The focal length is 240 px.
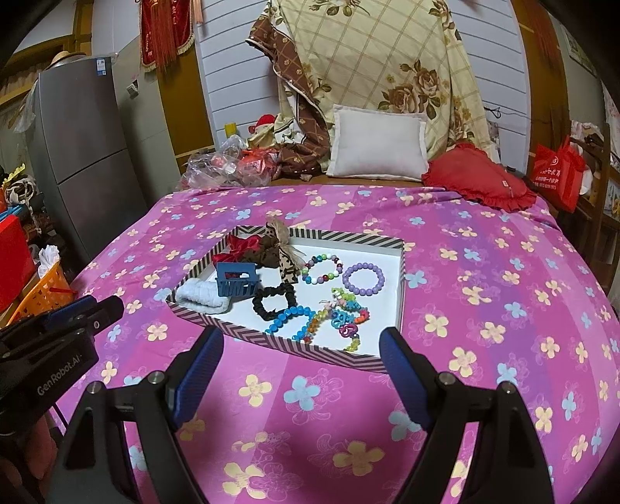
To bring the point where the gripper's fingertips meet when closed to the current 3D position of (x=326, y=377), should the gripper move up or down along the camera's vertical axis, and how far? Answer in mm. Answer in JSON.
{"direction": "down", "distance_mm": 88}

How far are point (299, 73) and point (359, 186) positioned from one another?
57.0 centimetres

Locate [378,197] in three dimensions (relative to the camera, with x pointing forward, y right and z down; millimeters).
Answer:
(578, 207, -178)

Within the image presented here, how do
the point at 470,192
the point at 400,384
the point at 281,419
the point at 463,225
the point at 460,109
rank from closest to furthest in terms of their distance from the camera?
the point at 400,384, the point at 281,419, the point at 463,225, the point at 470,192, the point at 460,109

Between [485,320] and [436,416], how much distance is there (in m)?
0.292

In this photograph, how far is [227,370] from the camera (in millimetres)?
261

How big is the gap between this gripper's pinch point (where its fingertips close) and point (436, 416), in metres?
0.086

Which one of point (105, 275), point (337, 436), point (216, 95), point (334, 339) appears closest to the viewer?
point (337, 436)

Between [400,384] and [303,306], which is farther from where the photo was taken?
[303,306]

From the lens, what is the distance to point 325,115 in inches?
35.23

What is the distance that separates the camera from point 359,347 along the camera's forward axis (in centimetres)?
26.4

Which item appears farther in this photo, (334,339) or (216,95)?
(216,95)

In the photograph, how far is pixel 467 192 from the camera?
1.815 ft

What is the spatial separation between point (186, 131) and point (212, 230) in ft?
3.430

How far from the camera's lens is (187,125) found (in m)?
1.133

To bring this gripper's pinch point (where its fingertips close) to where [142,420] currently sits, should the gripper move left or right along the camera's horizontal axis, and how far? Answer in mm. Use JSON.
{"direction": "left", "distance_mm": 51}

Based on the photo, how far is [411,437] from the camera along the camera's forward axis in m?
0.166

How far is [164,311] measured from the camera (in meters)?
0.358

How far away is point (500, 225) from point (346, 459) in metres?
0.599

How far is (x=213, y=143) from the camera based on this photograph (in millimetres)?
1187

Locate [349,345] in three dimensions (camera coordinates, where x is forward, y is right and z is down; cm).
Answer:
(26.9, 6.0, 9.6)

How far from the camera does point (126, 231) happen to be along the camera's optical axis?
0.659 meters

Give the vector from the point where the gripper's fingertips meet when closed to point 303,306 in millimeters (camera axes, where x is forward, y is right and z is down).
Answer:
(202, 5, 21)

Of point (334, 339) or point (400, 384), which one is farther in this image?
point (334, 339)

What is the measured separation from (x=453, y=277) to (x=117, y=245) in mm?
904

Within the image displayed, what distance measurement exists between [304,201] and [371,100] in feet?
2.144

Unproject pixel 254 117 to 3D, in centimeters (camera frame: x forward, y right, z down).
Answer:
(105.8, -23.5, -77.9)
